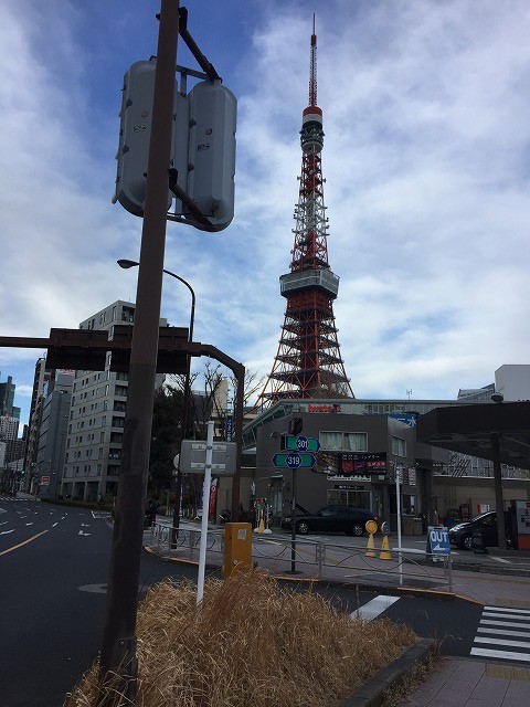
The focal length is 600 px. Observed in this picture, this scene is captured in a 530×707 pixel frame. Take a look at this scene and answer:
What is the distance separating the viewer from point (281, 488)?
1527 inches

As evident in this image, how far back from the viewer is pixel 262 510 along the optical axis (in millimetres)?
35031

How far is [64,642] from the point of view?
24.8 feet

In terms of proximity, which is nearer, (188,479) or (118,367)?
(118,367)

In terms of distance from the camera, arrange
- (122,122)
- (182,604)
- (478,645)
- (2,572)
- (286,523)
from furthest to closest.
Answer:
1. (286,523)
2. (2,572)
3. (478,645)
4. (182,604)
5. (122,122)

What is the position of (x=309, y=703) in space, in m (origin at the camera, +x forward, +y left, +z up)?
(4.65, -0.35, -2.72)

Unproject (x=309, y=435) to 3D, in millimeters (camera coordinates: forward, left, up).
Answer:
(37719, -2820, -5187)

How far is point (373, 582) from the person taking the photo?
13.5 m

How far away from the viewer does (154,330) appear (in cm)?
412

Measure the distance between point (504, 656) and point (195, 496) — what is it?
143 feet

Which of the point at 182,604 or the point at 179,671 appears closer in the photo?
the point at 179,671

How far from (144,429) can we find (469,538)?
2336 centimetres

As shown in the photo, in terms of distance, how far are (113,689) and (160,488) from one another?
68.9 meters

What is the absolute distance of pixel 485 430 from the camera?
20.4 meters

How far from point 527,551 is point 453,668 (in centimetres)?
1675

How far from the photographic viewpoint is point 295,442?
48.5 ft

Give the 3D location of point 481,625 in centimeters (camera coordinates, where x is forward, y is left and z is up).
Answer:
(963, -349, -438)

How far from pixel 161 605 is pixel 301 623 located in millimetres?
1461

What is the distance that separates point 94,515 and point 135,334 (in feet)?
172

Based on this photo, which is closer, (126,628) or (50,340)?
(126,628)

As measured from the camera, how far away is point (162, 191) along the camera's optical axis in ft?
13.8

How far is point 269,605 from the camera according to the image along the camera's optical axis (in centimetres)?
591

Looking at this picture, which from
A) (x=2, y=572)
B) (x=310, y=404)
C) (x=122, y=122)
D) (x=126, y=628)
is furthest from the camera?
(x=310, y=404)
